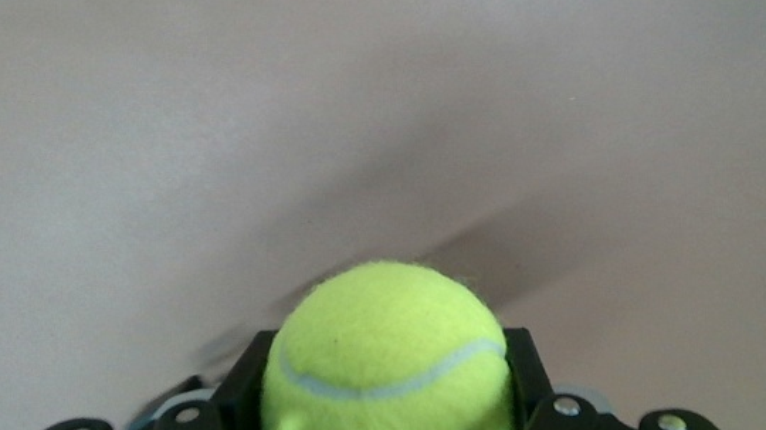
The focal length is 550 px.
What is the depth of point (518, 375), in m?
0.128
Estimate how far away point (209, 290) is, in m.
0.509
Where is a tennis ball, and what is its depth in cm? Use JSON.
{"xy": [386, 386], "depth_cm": 12.6}
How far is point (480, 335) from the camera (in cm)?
14.0
